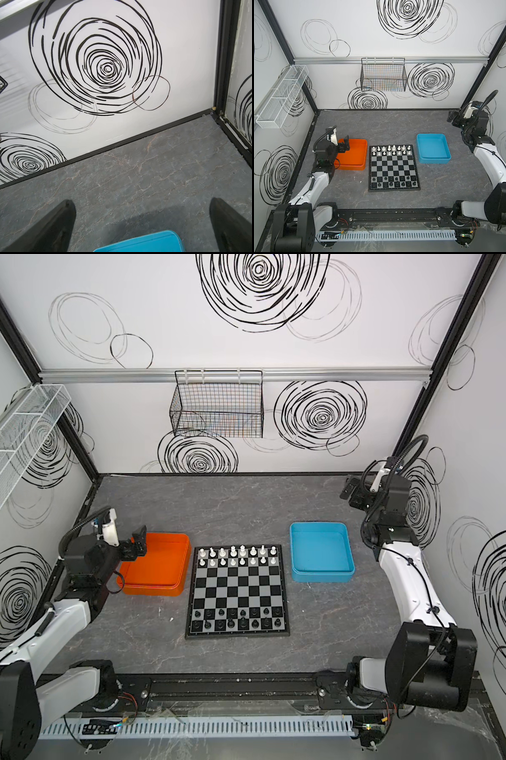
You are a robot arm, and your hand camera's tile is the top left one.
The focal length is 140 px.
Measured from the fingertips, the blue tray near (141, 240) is 232 millimetres away.
